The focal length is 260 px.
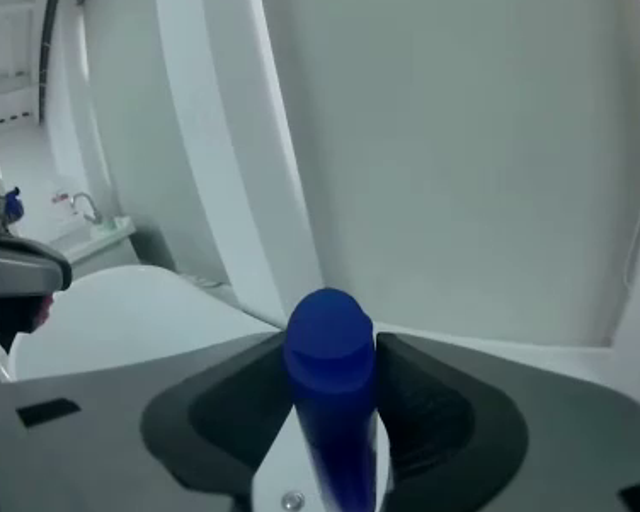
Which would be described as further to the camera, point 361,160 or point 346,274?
point 346,274

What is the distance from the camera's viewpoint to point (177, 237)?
3.986 ft

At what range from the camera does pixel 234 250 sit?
26.39 inches

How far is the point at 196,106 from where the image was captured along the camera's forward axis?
0.496 meters

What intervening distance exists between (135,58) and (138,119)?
290 millimetres

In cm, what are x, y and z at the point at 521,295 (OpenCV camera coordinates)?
(42.7, 10.3, 47.2)

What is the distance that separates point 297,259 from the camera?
2.250 feet

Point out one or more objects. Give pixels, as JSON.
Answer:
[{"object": "rounded blue cap", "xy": [327, 339]}]

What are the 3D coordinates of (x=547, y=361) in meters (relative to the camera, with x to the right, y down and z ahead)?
(0.497, 0.266, 0.460)

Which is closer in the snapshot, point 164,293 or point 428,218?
point 428,218

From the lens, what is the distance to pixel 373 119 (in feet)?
1.514

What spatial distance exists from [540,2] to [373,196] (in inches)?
19.37

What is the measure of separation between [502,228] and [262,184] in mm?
516

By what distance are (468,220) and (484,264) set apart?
10.7 centimetres

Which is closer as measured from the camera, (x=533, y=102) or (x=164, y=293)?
(x=533, y=102)

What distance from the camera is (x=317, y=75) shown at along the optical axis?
0.472m

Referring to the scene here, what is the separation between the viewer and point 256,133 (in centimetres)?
52.2

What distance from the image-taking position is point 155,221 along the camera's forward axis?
1310 millimetres
